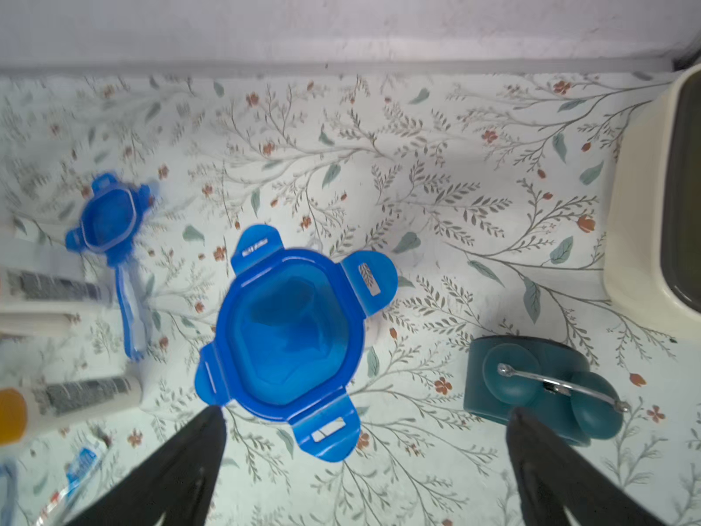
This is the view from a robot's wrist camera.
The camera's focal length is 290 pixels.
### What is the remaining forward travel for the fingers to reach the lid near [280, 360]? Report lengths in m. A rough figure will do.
0.06 meters

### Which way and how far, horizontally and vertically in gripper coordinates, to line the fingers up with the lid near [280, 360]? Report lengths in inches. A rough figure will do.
left: 2 inches, down: 1 inch

